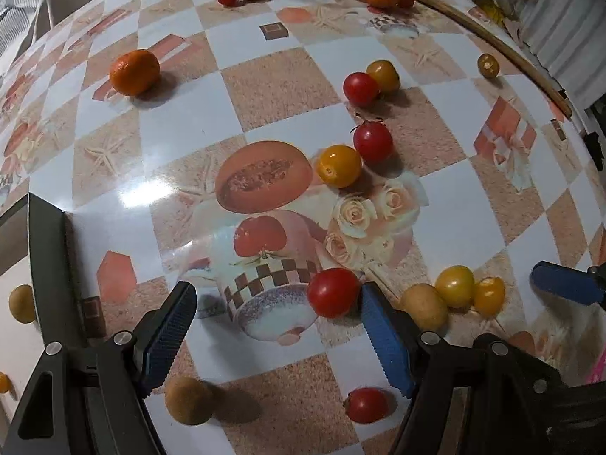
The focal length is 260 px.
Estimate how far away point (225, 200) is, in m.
0.138
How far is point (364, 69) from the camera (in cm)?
16.0
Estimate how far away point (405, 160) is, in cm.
13.8
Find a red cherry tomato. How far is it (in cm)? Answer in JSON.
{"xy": [334, 293], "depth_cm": 10.6}
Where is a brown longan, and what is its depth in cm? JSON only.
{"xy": [424, 306], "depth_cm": 9.9}
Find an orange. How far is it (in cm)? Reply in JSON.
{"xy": [134, 71], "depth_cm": 14.3}
